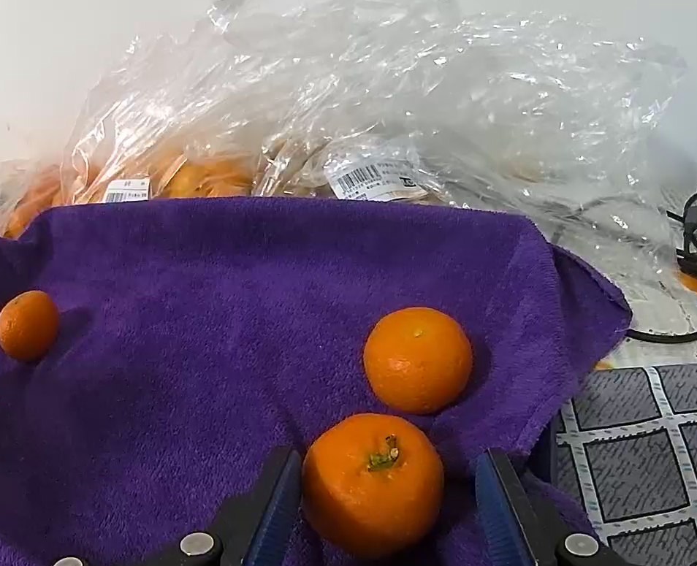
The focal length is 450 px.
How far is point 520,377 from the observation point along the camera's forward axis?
0.137m

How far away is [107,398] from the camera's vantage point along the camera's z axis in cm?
17.9

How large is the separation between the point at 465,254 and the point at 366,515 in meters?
0.134

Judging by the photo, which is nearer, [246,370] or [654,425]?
[654,425]

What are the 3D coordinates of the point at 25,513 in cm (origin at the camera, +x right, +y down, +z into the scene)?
(-13.7, 8.7, 13.2)

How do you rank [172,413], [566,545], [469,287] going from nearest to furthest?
[566,545] < [172,413] < [469,287]

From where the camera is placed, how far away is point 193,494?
14.0 cm

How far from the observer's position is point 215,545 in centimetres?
6.5

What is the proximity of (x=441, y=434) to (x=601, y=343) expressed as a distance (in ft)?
0.301

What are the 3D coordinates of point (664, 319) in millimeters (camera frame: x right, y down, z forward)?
(159, 14, 187)

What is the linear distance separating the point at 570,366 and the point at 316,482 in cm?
8.9

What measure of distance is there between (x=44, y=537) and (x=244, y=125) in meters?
0.281

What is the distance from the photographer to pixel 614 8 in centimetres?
25.9

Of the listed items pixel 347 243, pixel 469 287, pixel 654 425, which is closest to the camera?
pixel 654 425

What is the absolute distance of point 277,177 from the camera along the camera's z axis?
265 millimetres

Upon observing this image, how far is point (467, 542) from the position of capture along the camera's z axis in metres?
0.112

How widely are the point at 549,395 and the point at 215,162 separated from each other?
265mm

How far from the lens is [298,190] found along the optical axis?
246 mm

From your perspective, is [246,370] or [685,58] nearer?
[246,370]

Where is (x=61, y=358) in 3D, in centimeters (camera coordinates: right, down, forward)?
(-15.4, 3.4, 20.2)

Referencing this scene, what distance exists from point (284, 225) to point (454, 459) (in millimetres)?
149

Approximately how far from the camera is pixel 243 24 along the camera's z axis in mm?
290
